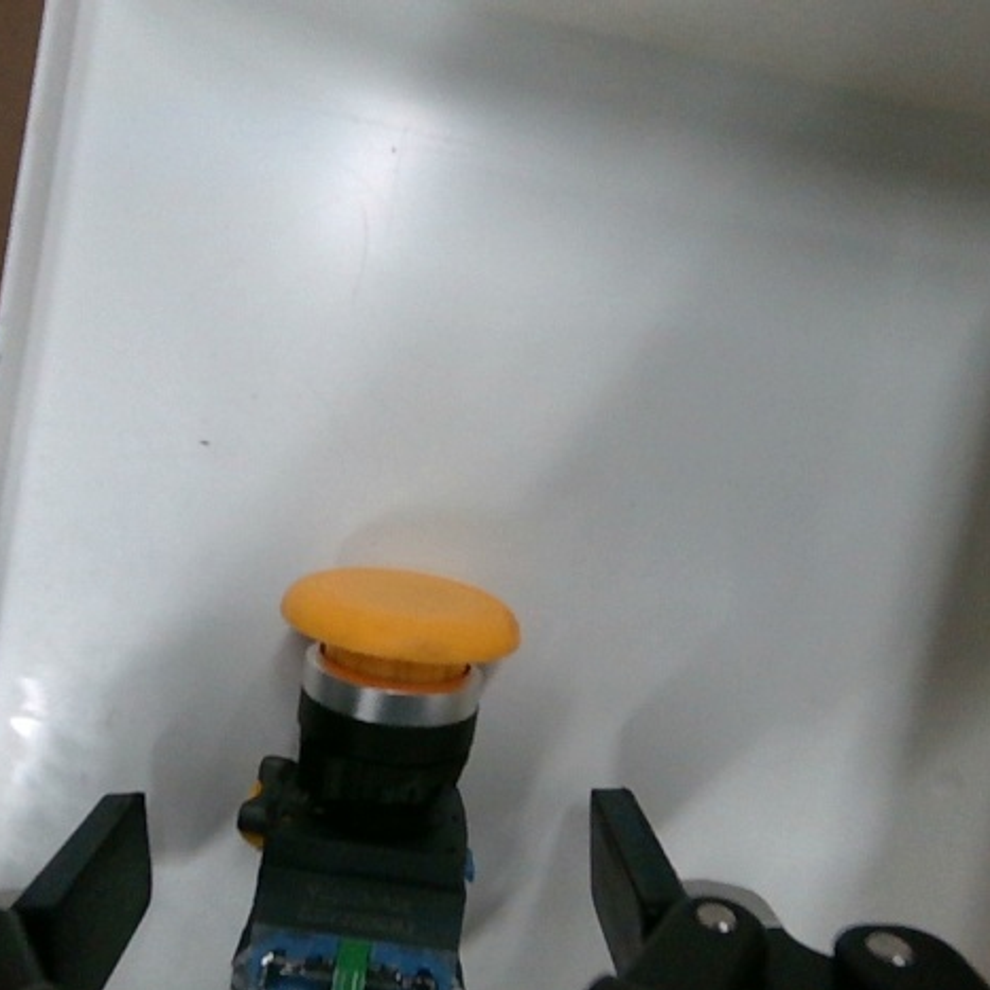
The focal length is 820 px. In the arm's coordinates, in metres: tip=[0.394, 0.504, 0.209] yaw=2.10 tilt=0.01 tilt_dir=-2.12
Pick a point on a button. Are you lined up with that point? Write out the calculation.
Button: at (386, 732)
Going straight down, the gripper lands at: (368, 810)
Offset right in the image ≈ 0.004 m
Offset up in the image ≈ 0.019 m
Image right, in the arm's axes = (cos(yaw), sin(yaw)) = (cos(2.10), sin(2.10)) = (-0.505, 0.863)
Image up, in the arm's axes = (-sin(yaw), cos(yaw)) = (-0.863, -0.505)
Move = offset right × image right + offset up × image up = 0.004 × (-0.505, 0.863) + 0.019 × (-0.863, -0.505) = (-0.018, -0.006) m
Target = tip + move = (0.394, 0.504) + (-0.018, -0.006) = (0.376, 0.498) m
Distance to move = √((-0.018)² + (-0.006)²) = 0.019 m
Lined up (within 0.02 m)? 0.019 < 0.02, so yes
